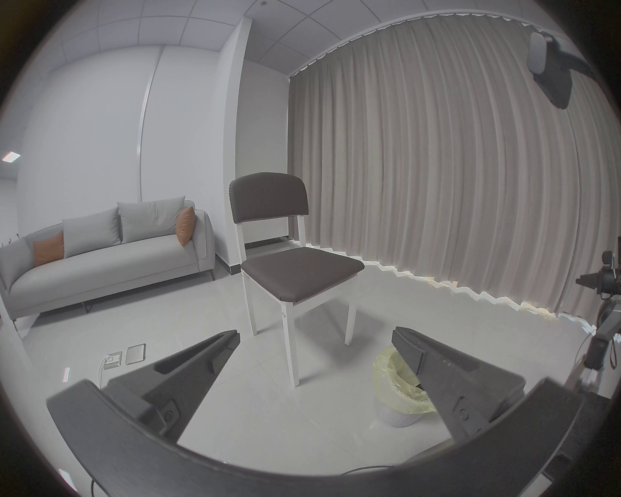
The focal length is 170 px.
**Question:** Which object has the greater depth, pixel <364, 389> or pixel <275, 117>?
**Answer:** Pixel <275, 117>

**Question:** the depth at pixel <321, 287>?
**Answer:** 47.9 centimeters

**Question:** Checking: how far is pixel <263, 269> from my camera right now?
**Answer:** 57.3 centimeters

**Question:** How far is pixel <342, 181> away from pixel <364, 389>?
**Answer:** 191.4 centimeters

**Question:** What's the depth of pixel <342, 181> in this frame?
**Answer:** 187.2 centimeters

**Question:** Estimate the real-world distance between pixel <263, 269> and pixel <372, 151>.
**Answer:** 163.8 centimeters

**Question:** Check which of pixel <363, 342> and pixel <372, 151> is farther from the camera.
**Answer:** Pixel <372, 151>

